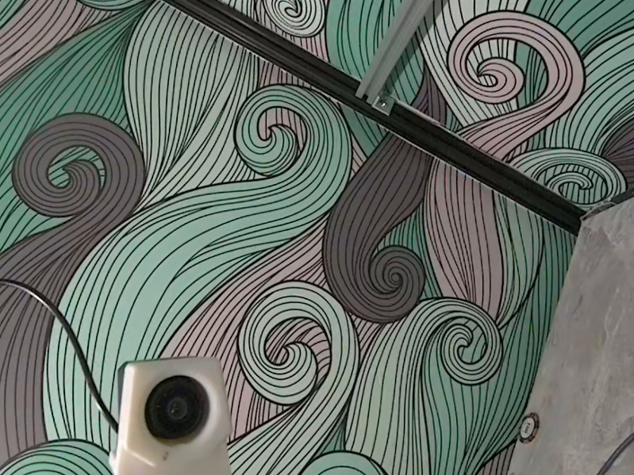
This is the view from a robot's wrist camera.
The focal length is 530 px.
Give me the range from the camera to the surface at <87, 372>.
66 centimetres

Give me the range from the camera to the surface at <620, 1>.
57 centimetres

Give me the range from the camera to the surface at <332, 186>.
81 centimetres

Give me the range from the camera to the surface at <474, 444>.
77 centimetres

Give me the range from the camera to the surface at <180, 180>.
76 centimetres

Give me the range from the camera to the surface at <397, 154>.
85 centimetres

